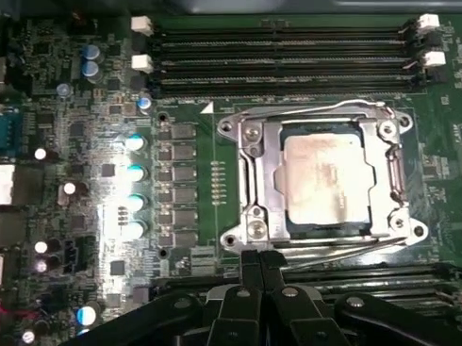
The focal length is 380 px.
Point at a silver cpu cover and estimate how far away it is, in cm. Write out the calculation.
Pixel: (310, 174)
Opposite edges: (238, 186), (403, 173)
Size in pixels = √((403 − 238)² + (186 − 173)²) = 166 px
Actual size ≈ 8.3 cm
Distance = focal length × actual size ÷ size in pixels = 380 × 8.3 ÷ 166 = 19.0 cm
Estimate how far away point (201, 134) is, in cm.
19.0
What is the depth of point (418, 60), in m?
0.194
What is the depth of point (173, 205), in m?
0.181
